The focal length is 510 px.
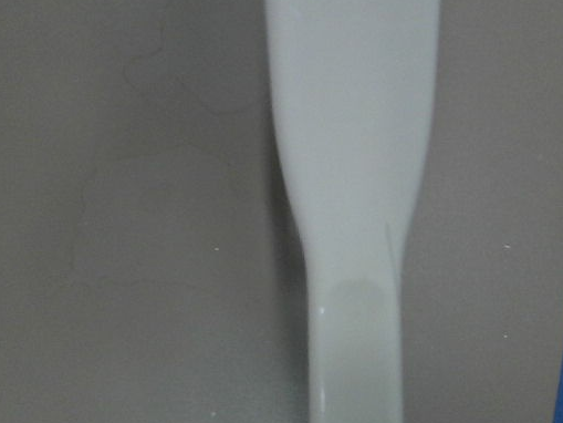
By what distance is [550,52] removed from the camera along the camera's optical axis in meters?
0.245

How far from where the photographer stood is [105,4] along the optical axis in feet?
0.820

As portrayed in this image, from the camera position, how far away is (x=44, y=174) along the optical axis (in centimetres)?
27.1

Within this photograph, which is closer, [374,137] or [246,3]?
[374,137]

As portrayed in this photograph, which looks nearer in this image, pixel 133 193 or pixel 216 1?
pixel 216 1

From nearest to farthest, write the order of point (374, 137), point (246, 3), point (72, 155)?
1. point (374, 137)
2. point (246, 3)
3. point (72, 155)

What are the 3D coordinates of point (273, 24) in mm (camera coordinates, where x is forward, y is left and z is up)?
(111, 2, 40)

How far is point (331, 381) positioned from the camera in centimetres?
11.1

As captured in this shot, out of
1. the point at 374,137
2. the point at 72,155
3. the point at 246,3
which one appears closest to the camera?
the point at 374,137

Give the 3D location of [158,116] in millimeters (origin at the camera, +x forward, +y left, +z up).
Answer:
(262, 62, 48)

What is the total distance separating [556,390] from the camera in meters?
0.289

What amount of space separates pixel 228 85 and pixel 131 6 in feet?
0.192

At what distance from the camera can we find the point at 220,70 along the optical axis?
0.836 feet

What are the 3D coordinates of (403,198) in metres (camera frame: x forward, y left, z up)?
(0.112, -0.027, 0.003)

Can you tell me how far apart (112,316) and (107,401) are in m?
0.054

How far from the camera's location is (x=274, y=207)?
0.270m

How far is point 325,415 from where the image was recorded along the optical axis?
110 mm

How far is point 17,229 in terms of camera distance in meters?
0.279

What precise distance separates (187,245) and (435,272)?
0.135m

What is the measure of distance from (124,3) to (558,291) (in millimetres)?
270

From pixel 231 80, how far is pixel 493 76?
130mm

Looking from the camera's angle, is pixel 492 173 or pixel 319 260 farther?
pixel 492 173
